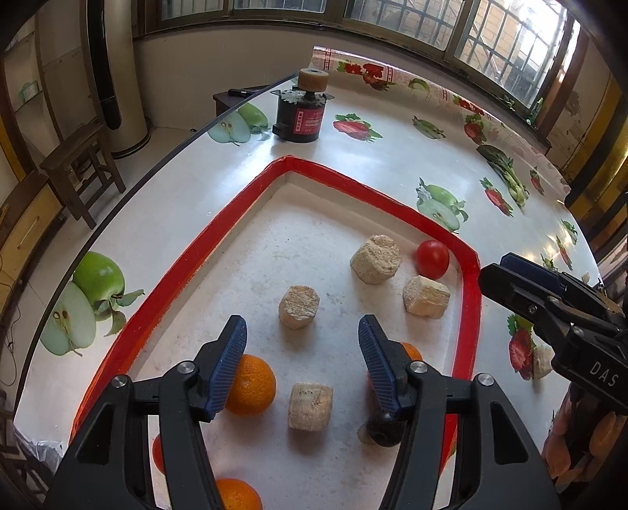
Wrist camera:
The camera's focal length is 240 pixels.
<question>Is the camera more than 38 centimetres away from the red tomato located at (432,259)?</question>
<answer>no</answer>
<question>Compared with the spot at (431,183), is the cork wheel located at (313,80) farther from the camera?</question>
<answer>no</answer>
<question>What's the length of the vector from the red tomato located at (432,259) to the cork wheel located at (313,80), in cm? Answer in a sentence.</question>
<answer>The red tomato located at (432,259) and the cork wheel located at (313,80) sit about 21.8 centimetres from each other.</answer>
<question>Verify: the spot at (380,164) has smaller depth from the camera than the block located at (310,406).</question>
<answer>no</answer>
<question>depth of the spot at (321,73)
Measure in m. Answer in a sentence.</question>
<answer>Measured from the camera, the spot at (321,73) is 0.212 metres away.</answer>
